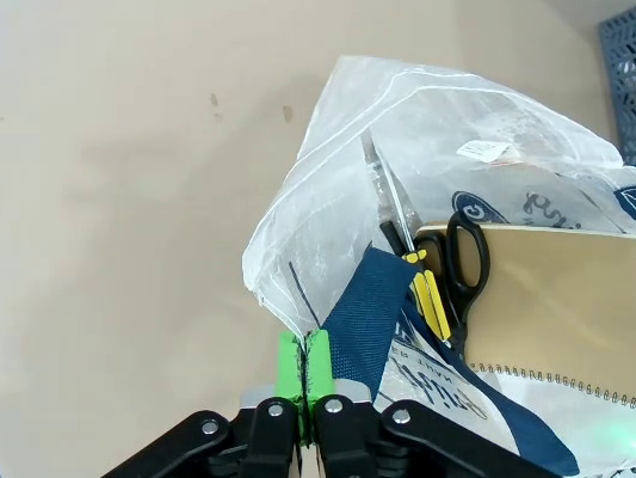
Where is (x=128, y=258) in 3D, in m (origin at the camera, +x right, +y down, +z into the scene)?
(-0.153, 0.016, 0.327)

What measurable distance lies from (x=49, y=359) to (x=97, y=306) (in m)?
0.075

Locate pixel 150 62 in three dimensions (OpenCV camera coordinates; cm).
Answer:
(-13.4, -14.1, 31.0)

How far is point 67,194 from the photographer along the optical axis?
1.023 ft

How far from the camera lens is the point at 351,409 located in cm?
10.3

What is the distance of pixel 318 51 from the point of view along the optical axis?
1.086ft

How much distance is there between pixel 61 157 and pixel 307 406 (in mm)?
305

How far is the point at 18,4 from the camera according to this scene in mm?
278

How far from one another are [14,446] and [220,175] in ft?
1.141

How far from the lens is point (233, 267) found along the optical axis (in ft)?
1.125

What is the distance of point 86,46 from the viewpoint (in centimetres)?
29.8

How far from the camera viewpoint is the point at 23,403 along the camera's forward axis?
1.062 ft

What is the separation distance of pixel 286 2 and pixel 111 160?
19.2cm

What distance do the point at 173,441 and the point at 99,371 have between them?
29.5cm

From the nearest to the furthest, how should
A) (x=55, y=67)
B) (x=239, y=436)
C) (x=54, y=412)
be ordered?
(x=239, y=436) → (x=55, y=67) → (x=54, y=412)

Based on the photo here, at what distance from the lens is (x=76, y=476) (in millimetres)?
341

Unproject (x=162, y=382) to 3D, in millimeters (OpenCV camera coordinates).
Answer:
(-135, 124, 345)

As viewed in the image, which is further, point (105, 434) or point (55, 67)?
point (105, 434)

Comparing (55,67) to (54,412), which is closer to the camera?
(55,67)

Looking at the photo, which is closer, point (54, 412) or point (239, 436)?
point (239, 436)

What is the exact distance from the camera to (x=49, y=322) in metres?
0.321

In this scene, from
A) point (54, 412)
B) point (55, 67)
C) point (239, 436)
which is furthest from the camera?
point (54, 412)

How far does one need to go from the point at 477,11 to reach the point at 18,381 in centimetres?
55.2
